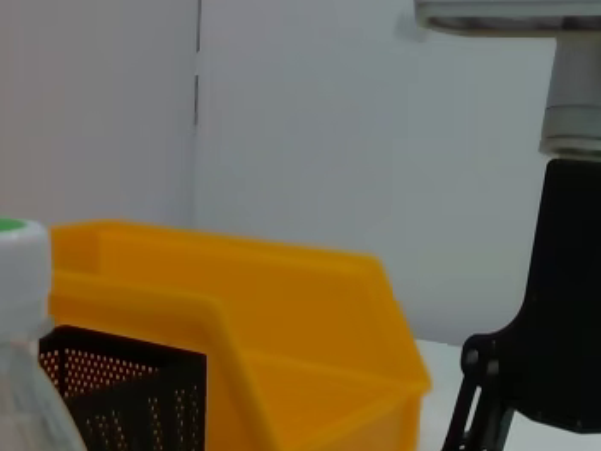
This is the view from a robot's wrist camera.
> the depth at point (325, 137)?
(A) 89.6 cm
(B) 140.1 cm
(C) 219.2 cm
(A)
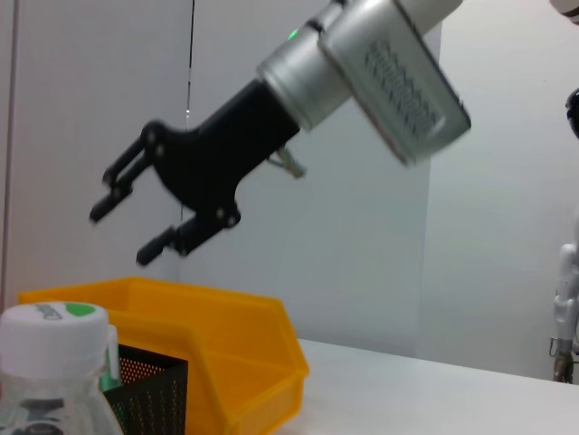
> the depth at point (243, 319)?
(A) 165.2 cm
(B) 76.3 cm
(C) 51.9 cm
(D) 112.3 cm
(C)
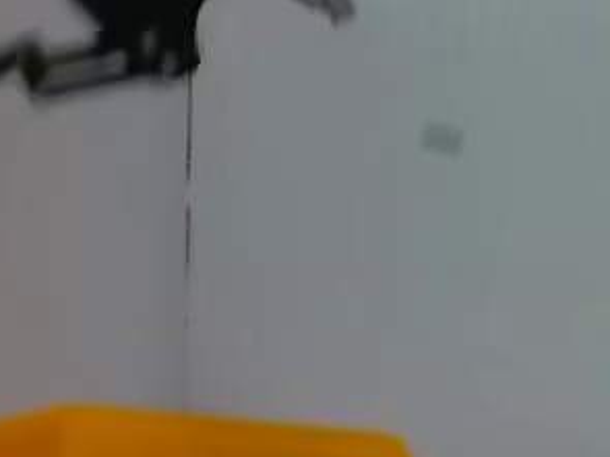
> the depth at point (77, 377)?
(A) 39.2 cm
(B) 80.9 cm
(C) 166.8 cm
(B)
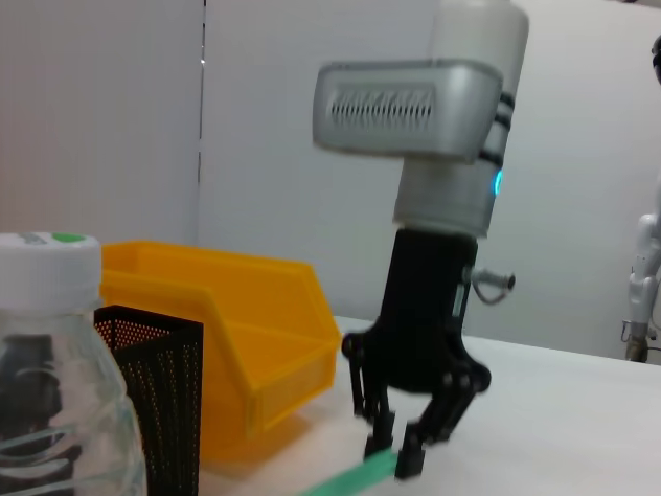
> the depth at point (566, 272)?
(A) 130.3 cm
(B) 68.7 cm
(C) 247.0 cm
(C)
